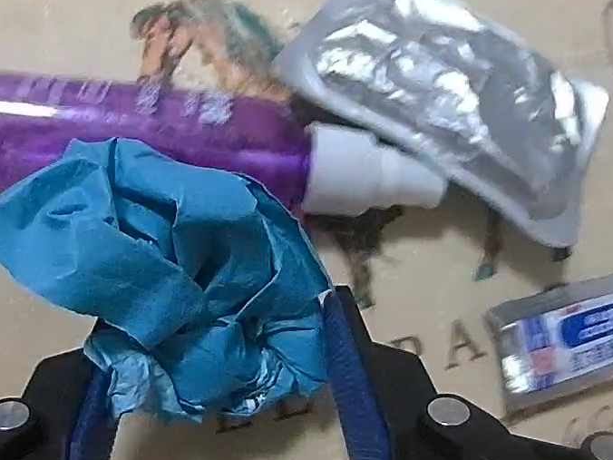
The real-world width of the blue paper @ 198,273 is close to 1.7 inches.
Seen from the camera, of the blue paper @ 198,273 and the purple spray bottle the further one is the purple spray bottle.
